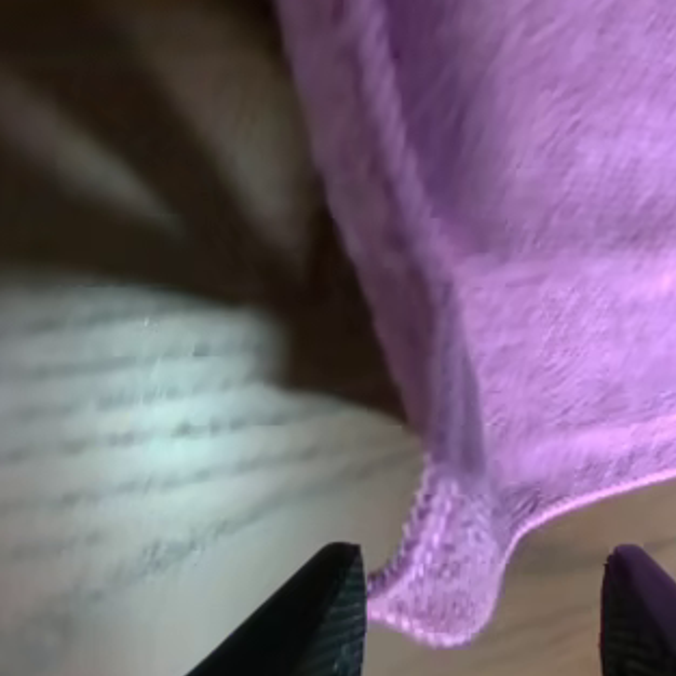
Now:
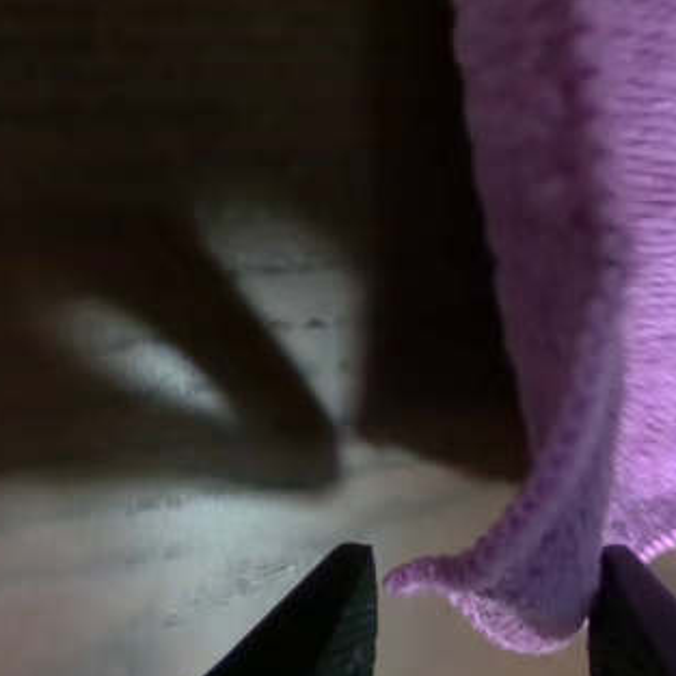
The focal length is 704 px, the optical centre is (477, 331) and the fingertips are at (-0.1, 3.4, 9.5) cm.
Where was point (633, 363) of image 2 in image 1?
[477, 372]
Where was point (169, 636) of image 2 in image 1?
[97, 607]
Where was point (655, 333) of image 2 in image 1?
[492, 347]
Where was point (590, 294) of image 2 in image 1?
[433, 331]
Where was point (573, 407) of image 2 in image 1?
[438, 417]
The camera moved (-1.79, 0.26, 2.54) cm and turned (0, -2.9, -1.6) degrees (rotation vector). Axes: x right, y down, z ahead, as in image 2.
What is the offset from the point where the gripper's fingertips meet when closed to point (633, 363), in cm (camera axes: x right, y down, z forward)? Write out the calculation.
Match in image 1: (477, 372)
Lens distortion: small
Without the rotation = (477, 372) rotated by (0, 2.9, 1.6) degrees = (512, 373)
Parallax in x = 512 − 633 = -121 px
Pixels from centre = 512 − 477 = 35 px
Depth = (focal length × move right − pixels from centre × move ahead) ÷ parallax = (704 × (-1.79) − 35 × 2.54) ÷ (-121) = (-1260.16 − 88.9) ÷ (-121) = -1349.06 ÷ (-121) = 11.1 cm
Right of the camera = (x − centre x) × depth ÷ focal length = (633 − 477) × 11.1 ÷ 704 = 2.5 cm
Down from the camera = (y − centre y) × depth ÷ focal length = (363 − 331) × 11.1 ÷ 704 = 0.5 cm
Offset = (right, down, depth) − fingertips = (2.5, 0.5, 11.1) − (-0.1, 3.4, 9.5) = (2.6, -2.9, 1.6) cm
Would closing now pinch that exact spot? no
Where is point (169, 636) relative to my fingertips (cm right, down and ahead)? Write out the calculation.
Match in image 1: (97, 607)
Lens distortion: small
Without the rotation = (97, 607) rotated by (0, 2.9, 1.6) degrees = (135, 590)
Parallax in y = 590 − 636 = -46 px
Pixels from centre = 590 − 331 = 259 px
Depth = (focal length × move down − pixels from centre × move ahead) ÷ parallax = (704 × 0.26 − 259 × 2.54) ÷ (-46) = (183.04 − 657.86) ÷ (-46) = -474.82 ÷ (-46) = 10.3 cm
Right of the camera = (x − centre x) × depth ÷ focal length = (169 − 477) × 10.3 ÷ 704 = -4.5 cm
Down from the camera = (y − centre y) × depth ÷ focal length = (636 − 331) × 10.3 ÷ 704 = 4.5 cm
Offset = (right, down, depth) − fingertips = (-4.5, 4.5, 10.3) − (-0.1, 3.4, 9.5) = (-4.4, 1.1, 0.8) cm
Would closing now pinch that exact spot? maybe
